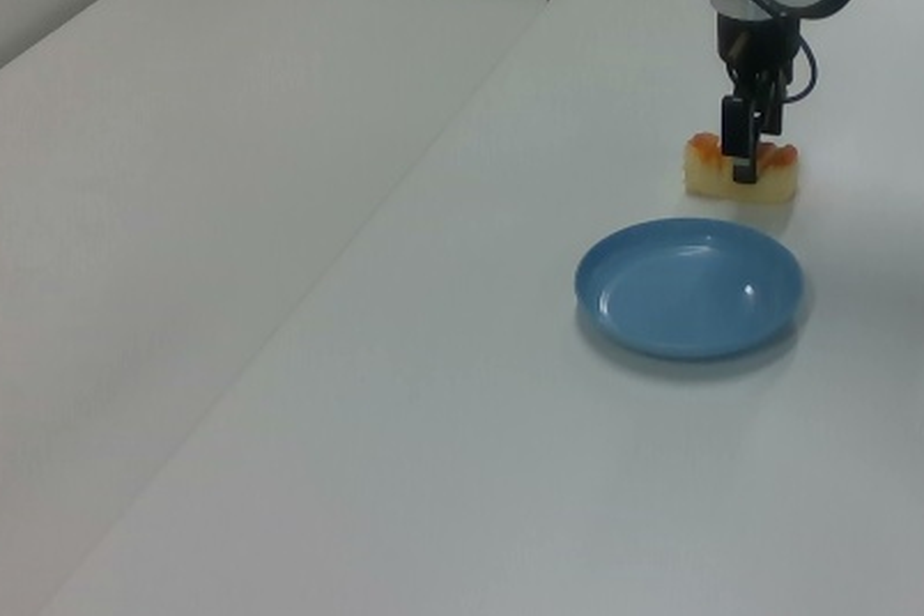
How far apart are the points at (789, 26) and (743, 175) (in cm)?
15.1
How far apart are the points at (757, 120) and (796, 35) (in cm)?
8.5
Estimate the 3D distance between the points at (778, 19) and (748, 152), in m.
0.12
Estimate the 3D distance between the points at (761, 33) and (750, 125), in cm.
8.3
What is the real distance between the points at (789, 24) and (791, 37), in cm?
1.6
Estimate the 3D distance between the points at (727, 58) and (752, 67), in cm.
2.6
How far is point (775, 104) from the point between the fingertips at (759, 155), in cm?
5.3
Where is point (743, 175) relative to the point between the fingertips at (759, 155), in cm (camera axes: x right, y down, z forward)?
-2.3, 2.4, -4.2
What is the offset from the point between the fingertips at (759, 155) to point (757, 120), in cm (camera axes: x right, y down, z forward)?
-1.5, -2.4, -7.2
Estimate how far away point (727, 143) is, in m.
1.29
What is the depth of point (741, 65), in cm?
127.0
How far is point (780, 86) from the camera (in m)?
1.34
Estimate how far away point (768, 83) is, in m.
1.29
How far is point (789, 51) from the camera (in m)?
1.26
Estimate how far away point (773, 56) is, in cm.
125.9
